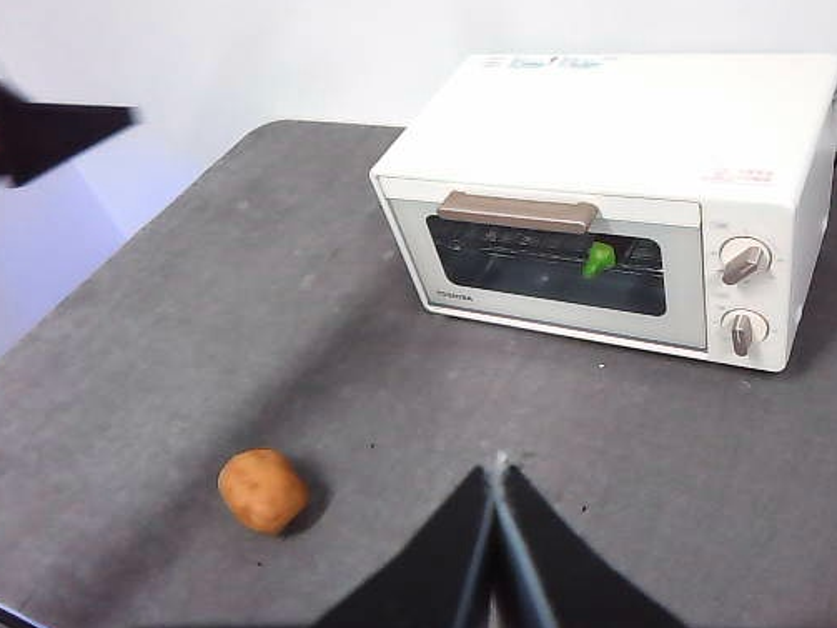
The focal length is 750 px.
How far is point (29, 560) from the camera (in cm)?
69.9
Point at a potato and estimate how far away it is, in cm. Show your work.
Location: (263, 492)
Edge pixels: (231, 458), (292, 519)
Size in the image = √((292 - 231)² + (519 - 458)²) = 86 px
Real size ≈ 7.9 cm
Depth = focal length × real size / size in the image = 750 × 7.9 / 86 = 68.9 cm
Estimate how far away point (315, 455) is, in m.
0.712
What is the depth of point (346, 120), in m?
1.168
